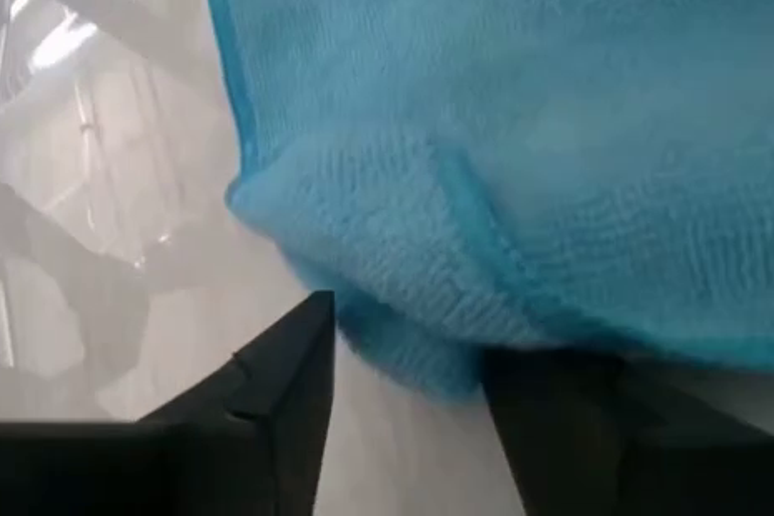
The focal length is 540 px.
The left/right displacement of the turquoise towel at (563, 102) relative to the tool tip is 30 mm to the right.
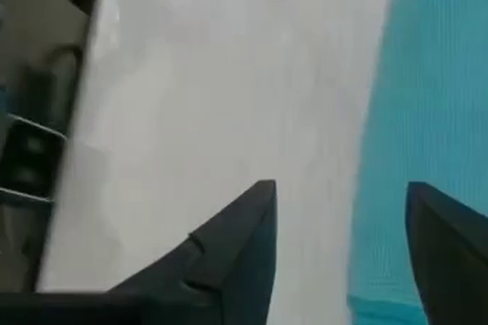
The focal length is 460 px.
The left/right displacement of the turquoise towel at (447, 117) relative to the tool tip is 46 mm to the right.
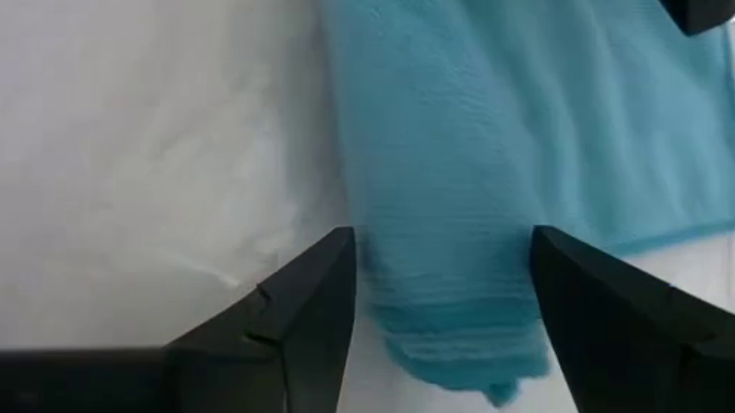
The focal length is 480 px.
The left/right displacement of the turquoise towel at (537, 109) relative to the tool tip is 41 mm to the right.
